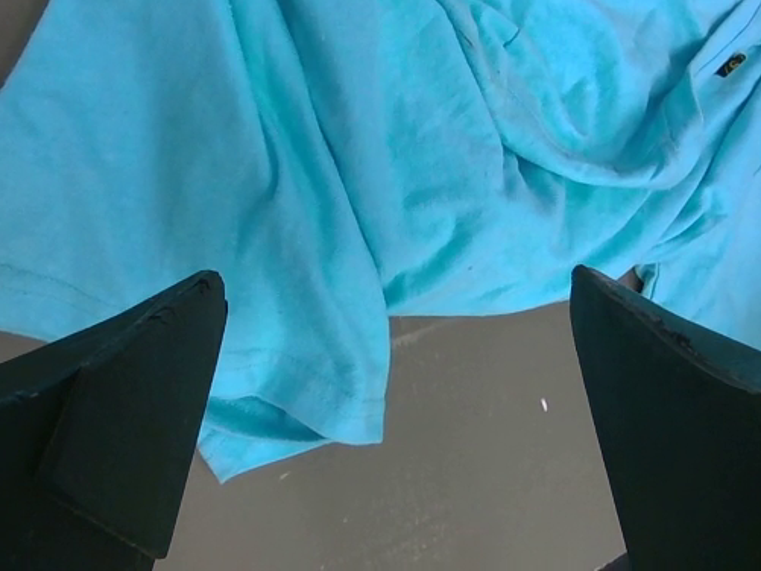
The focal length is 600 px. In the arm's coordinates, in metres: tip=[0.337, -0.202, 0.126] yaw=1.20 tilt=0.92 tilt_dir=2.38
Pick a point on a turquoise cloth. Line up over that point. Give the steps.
Turquoise cloth: at (341, 76)
Where the gripper would land: (314, 256)
Error right in the picture ≈ 0.007 m
Error up in the picture ≈ 0.060 m
Picture right, in the arm's axes = (cos(yaw), sin(yaw)) = (cos(1.20), sin(1.20)) = (0.362, 0.932)
Picture up, in the arm's axes = (-sin(yaw), cos(yaw)) = (-0.932, 0.362)
Move = error right × picture right + error up × picture up = 0.007 × (0.362, 0.932) + 0.060 × (-0.932, 0.362) = (-0.053, 0.028) m
Goal = tip + move = (0.337, -0.202) + (-0.053, 0.028) = (0.284, -0.174) m
Length of the move = √((-0.053)² + 0.028²) = 0.060 m
Already lined up (within 0.02 m)? 0.060 ≥ 0.02, so no
